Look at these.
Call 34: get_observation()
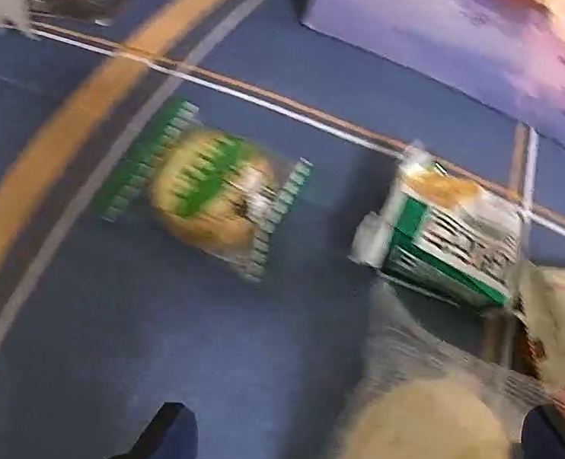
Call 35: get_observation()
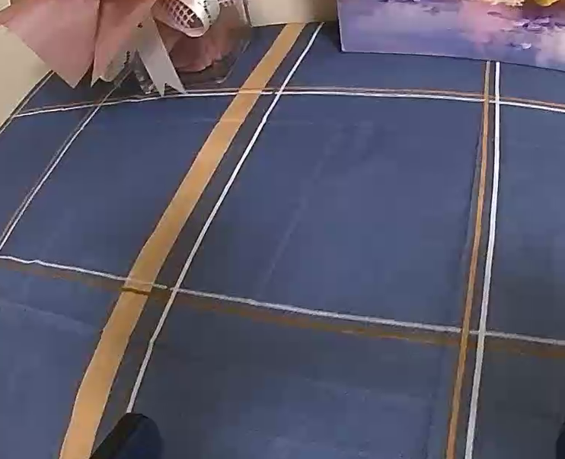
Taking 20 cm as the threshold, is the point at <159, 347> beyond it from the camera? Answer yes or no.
yes
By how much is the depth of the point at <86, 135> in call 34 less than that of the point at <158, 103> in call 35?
27.4 cm
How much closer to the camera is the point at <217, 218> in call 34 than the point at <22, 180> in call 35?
30.0 cm
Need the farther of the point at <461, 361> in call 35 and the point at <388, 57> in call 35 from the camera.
the point at <388, 57> in call 35
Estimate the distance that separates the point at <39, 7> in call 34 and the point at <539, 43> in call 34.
30.7 cm
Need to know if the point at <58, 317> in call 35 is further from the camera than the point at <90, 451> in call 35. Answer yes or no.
yes
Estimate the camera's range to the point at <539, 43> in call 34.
22.2 cm
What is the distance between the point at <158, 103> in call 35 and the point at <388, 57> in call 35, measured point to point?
24.7 cm
